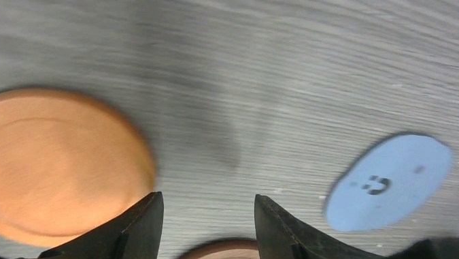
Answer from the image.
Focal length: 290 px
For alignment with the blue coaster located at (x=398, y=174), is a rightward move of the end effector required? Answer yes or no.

Yes

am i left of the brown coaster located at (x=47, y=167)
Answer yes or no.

No

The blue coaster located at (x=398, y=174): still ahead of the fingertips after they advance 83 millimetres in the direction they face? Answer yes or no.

No

